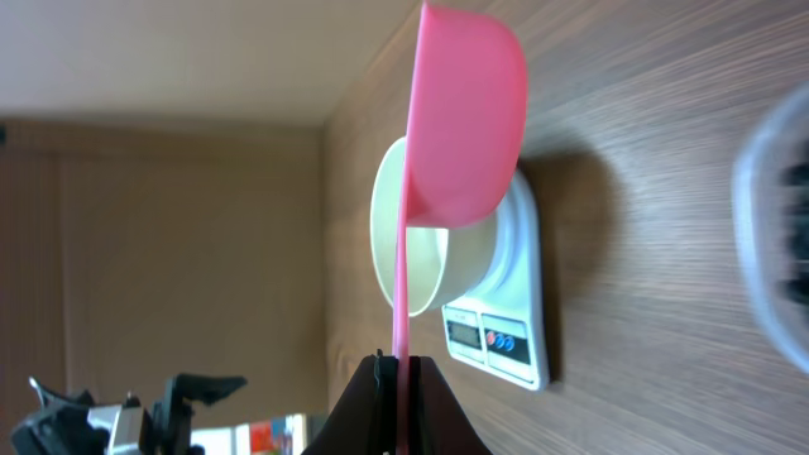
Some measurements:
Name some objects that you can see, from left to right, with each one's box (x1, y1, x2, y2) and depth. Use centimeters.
1. white bowl: [370, 138, 497, 317], 46.2 cm
2. white kitchen scale: [442, 171, 549, 391], 39.2 cm
3. clear plastic container: [733, 83, 809, 373], 15.9 cm

